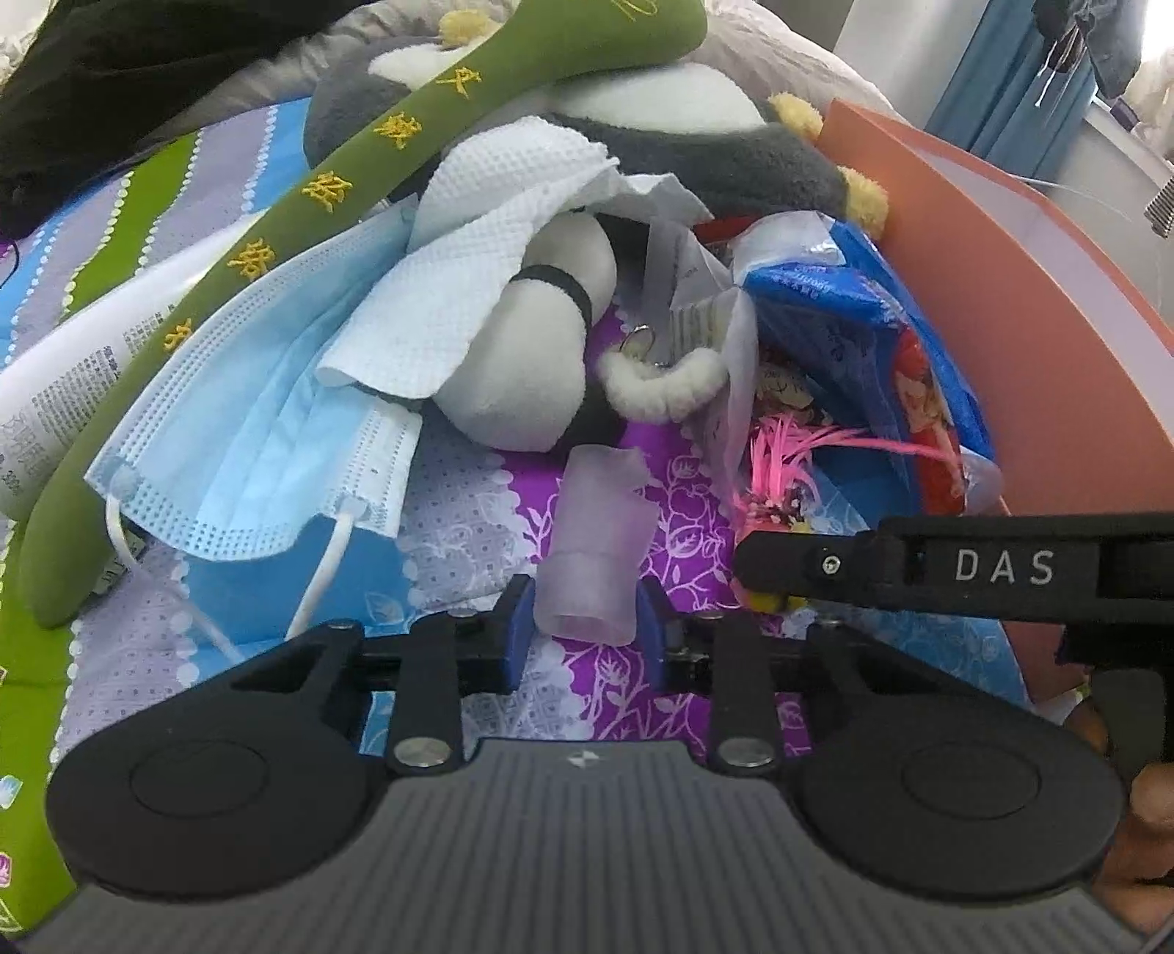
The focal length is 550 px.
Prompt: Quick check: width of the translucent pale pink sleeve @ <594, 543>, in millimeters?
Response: 31 mm.

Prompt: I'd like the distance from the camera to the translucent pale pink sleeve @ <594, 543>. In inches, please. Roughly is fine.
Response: 6 in.

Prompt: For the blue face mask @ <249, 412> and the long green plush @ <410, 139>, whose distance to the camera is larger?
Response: The long green plush.

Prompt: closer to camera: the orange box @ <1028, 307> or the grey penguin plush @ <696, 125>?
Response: The orange box.

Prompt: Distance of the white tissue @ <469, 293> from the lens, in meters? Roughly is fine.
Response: 0.17 m.

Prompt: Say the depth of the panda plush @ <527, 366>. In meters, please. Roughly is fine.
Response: 0.17 m.

